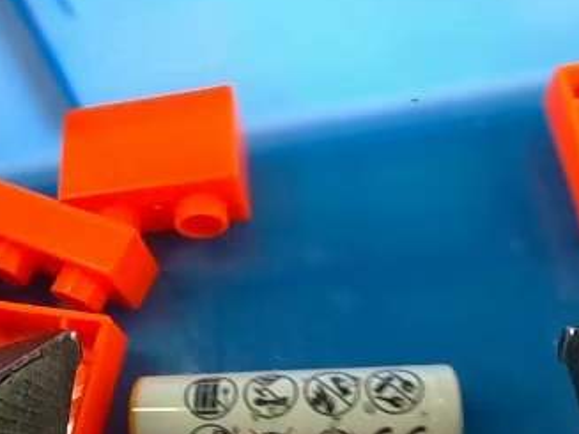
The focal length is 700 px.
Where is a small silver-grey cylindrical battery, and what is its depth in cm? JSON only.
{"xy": [296, 418], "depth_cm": 11.0}
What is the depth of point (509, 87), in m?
0.133
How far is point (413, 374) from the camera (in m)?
0.109
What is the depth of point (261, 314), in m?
0.128
